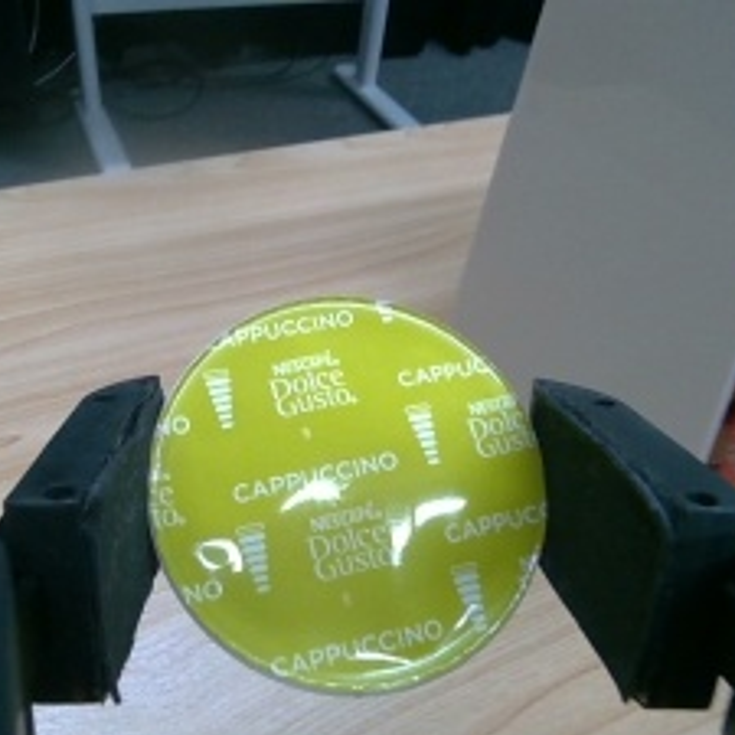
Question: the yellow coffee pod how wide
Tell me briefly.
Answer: That'd be about 4.5 cm.

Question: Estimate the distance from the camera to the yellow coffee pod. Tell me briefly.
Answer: It's about 7.9 cm away.

